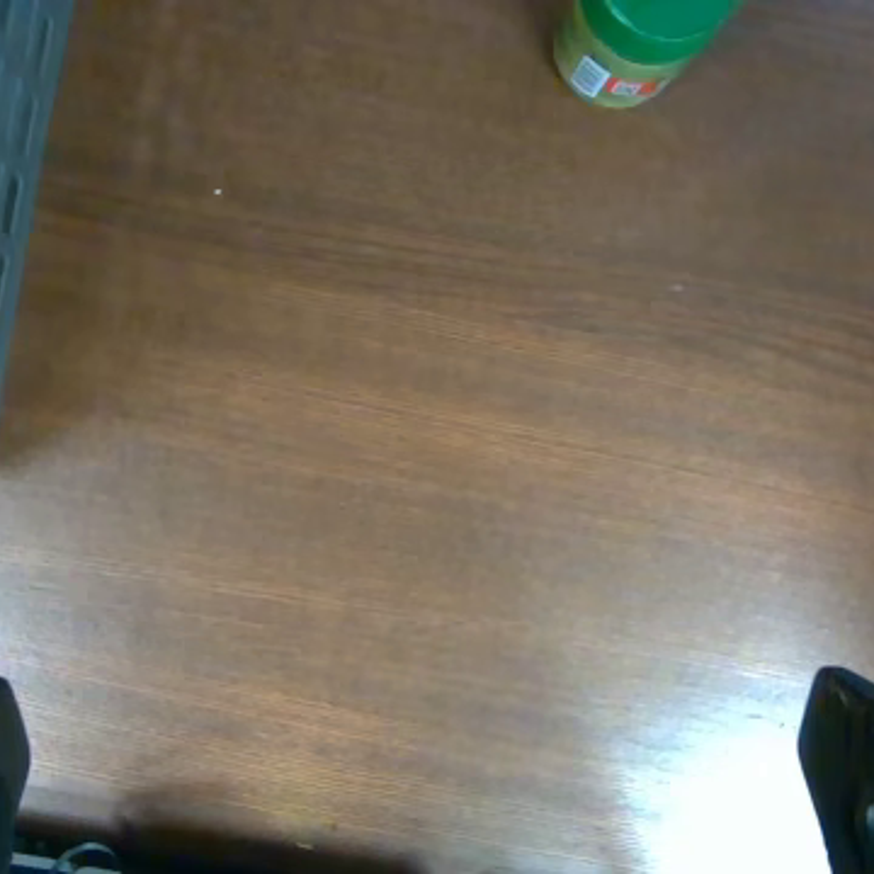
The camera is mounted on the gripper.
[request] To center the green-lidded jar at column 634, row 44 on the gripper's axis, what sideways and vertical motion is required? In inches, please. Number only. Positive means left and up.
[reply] (-3.7, 3.0)
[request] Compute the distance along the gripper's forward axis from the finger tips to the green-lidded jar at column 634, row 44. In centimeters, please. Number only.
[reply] 31.7
